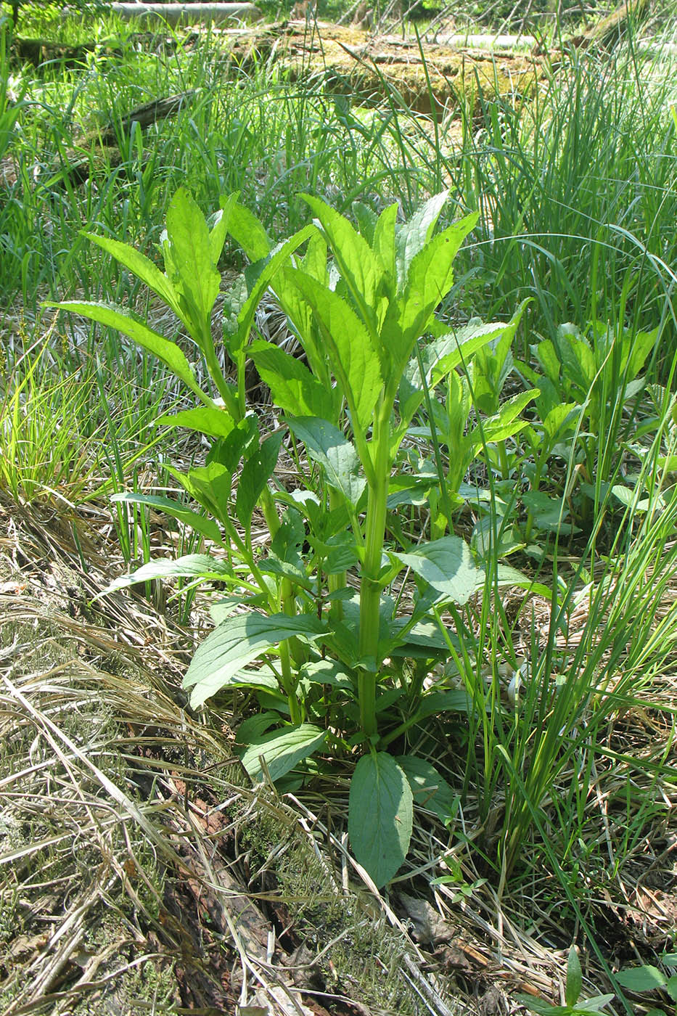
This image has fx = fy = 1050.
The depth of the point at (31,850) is 722 mm.
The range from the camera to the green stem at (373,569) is 792 mm.
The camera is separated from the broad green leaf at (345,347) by 734 mm.
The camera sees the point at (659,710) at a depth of 930 mm.
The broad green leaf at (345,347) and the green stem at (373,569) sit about 171 mm from each other.
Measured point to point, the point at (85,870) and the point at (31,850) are 40 mm apart.
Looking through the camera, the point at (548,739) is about 790 mm away.
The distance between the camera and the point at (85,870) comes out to 733 mm.
